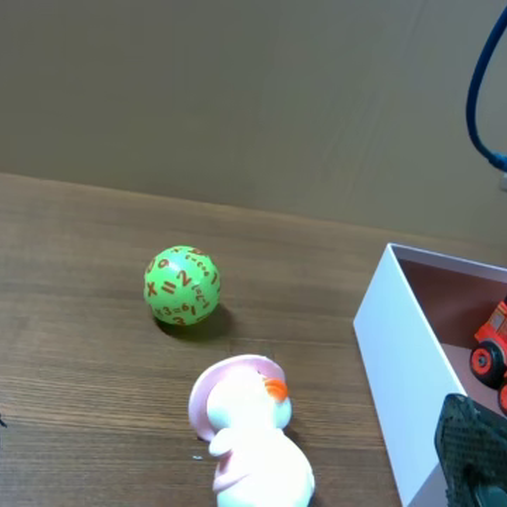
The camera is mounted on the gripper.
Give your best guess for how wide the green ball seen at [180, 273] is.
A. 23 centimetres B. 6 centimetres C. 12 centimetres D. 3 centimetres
B
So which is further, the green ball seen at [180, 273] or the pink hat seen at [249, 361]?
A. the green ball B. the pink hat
A
